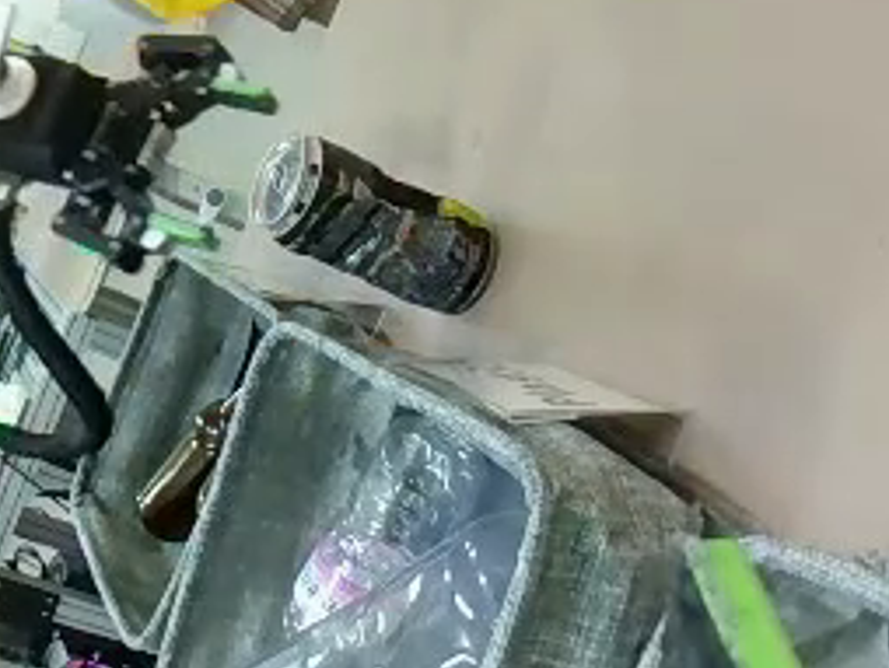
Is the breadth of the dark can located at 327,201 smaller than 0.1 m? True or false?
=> True
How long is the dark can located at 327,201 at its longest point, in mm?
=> My estimate is 134 mm.
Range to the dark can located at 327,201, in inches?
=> The depth is 25.0 in.
